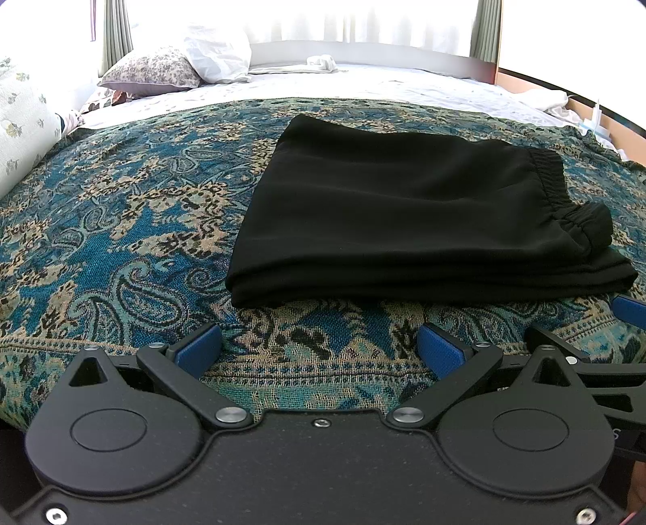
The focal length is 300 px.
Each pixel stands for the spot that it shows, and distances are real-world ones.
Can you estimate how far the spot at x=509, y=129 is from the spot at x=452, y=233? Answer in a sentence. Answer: Measured point to point, the spot at x=452, y=233 and the spot at x=509, y=129 are 52.1 cm apart.
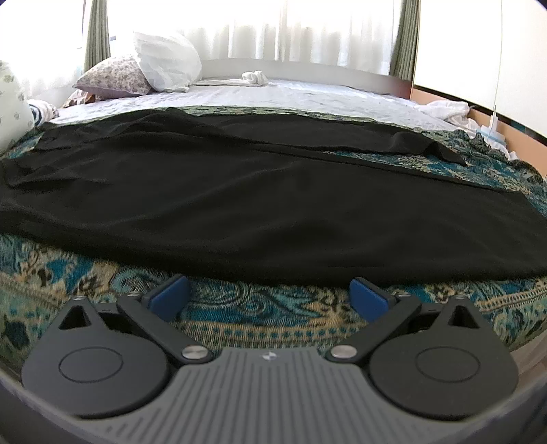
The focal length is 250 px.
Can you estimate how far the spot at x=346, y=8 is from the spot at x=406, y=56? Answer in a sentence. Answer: Measured point to point, the spot at x=406, y=56 and the spot at x=346, y=8 are 52.3 cm apart.
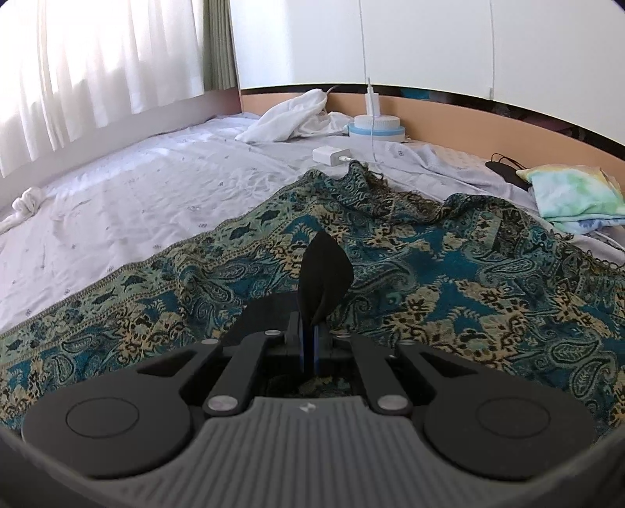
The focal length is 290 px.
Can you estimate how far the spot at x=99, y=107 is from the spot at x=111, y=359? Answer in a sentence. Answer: Measured point to point, the spot at x=111, y=359 and the spot at x=99, y=107 are 131.0 cm apart.
